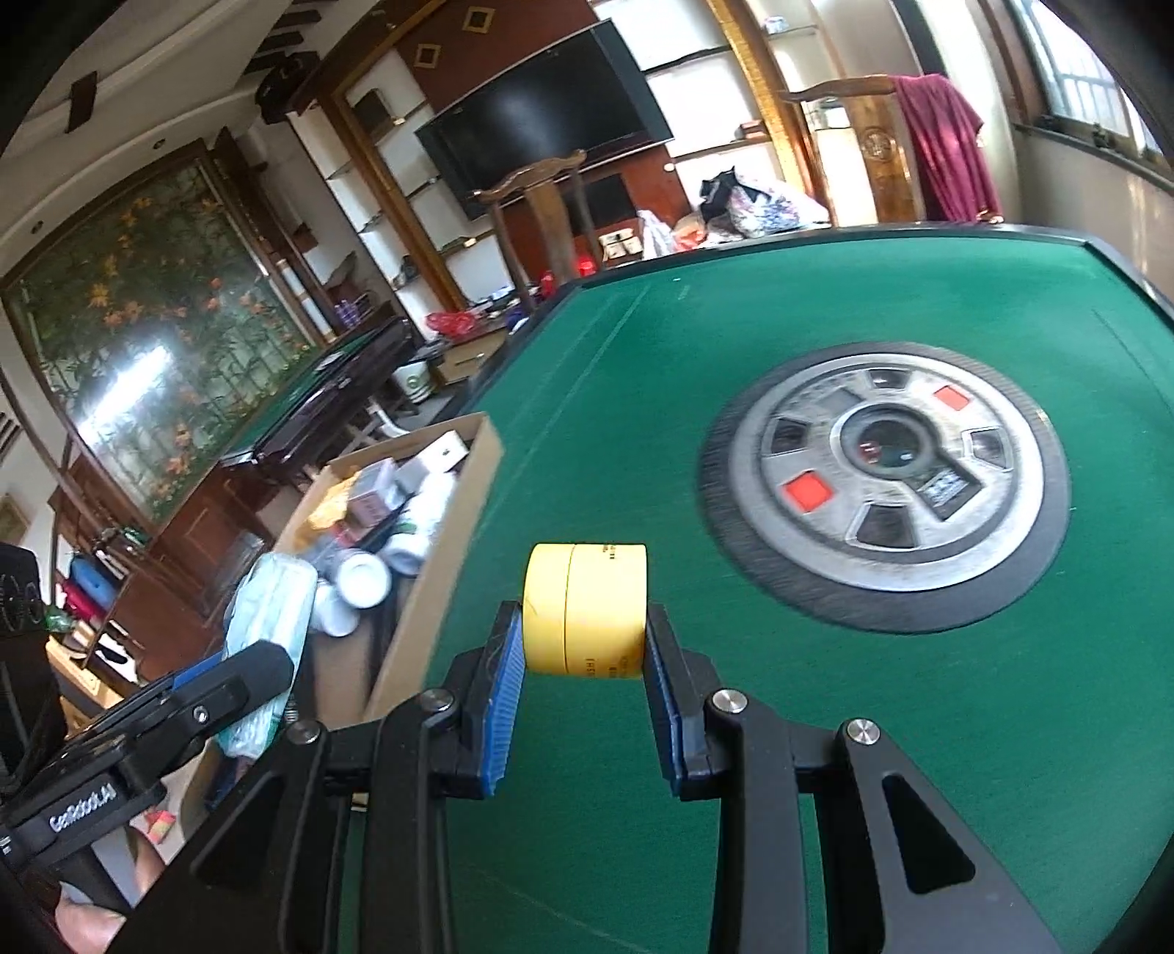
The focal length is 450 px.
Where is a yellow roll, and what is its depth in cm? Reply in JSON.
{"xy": [585, 604], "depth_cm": 11.1}
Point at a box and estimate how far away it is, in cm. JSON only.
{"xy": [340, 660], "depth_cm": 26.5}
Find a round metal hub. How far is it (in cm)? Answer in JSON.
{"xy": [870, 475], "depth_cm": 20.5}
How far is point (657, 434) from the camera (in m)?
0.311
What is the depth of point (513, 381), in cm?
49.4
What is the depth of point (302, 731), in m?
0.062
